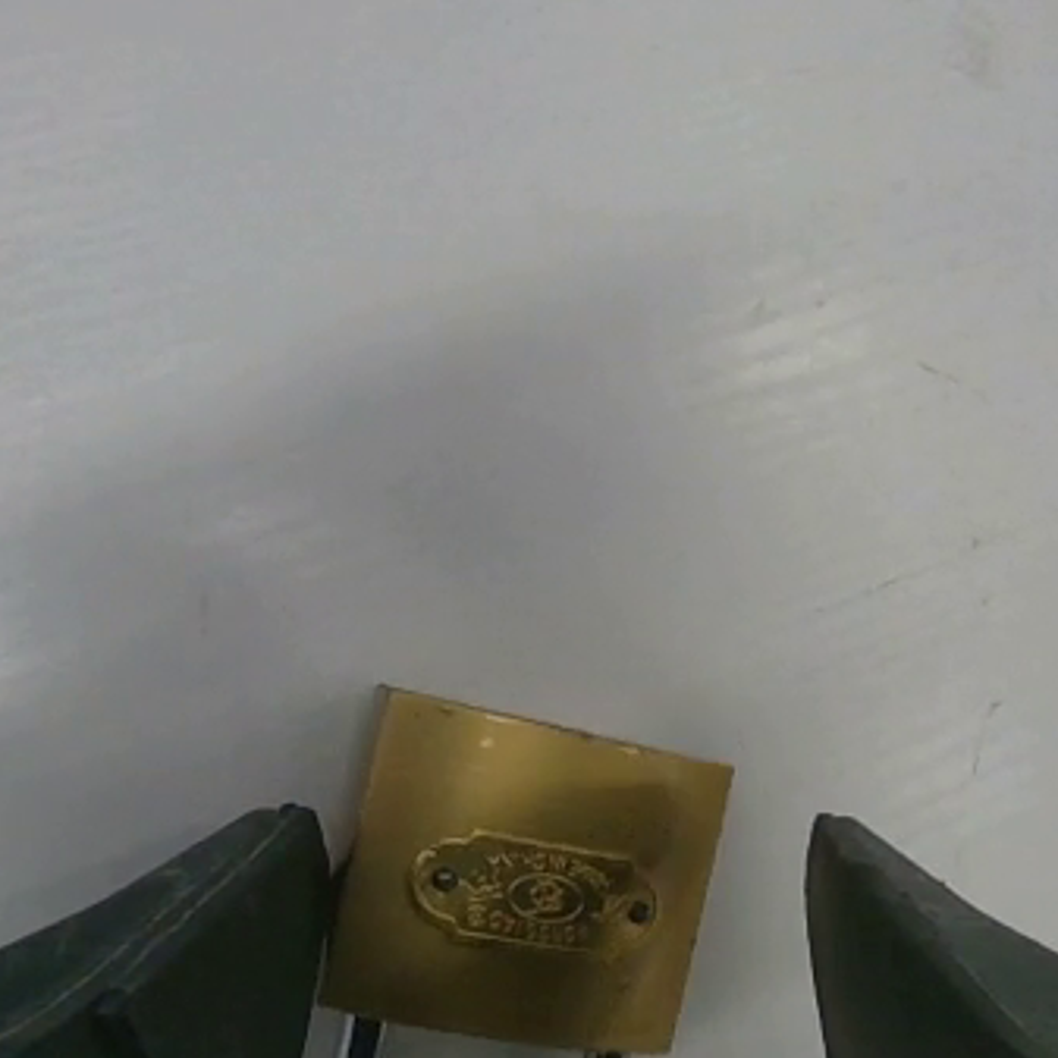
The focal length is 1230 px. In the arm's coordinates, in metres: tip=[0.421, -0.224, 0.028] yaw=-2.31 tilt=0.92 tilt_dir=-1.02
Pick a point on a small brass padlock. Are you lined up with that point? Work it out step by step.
Small brass padlock: at (532, 908)
Where the gripper would land if it went straight down: (551, 828)
Error right in the image ≈ -0.002 m
Error up in the image ≈ -0.010 m
Image right, in the arm's axes = (cos(yaw), sin(yaw)) = (cos(-2.31), sin(-2.31)) = (-0.674, -0.739)
Image up, in the arm's axes = (-sin(yaw), cos(yaw)) = (0.739, -0.674)
Move = error right × image right + error up × image up = -0.002 × (-0.674, -0.739) + (-0.010) × (0.739, -0.674) = (-0.006, 0.008) m
Goal = tip + move = (0.421, -0.224) + (-0.006, 0.008) = (0.415, -0.216) m
Distance to move = √((-0.006)² + 0.008²) = 0.010 m
Lined up (within 0.02 m)? 0.010 < 0.02, so yes
